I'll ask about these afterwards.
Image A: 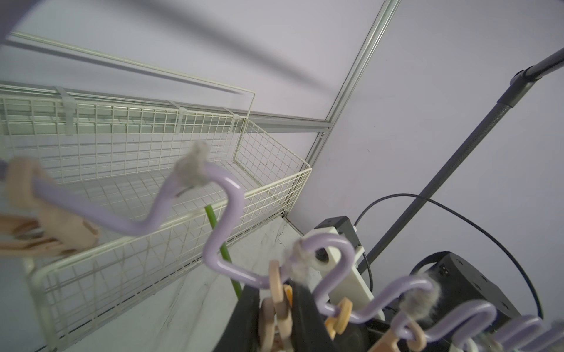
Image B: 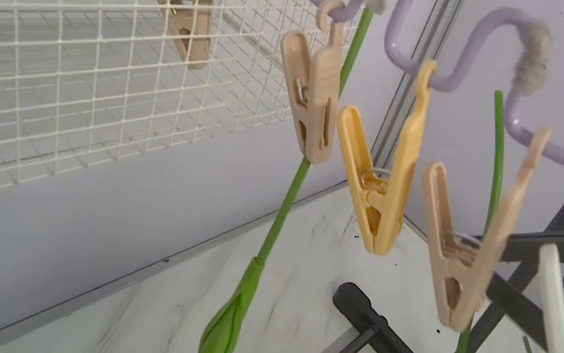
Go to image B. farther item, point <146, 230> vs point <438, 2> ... Point <438, 2>.
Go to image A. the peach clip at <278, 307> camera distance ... 8 centimetres.
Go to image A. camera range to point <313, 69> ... 47 centimetres.
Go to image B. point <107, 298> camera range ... 53 centimetres.
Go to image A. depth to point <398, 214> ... 63 centimetres.
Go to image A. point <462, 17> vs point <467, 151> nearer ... Point <467, 151>.
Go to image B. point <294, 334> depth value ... 55 centimetres.
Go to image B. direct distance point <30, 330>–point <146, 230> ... 14 centimetres.
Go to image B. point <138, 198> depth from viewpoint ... 51 centimetres.
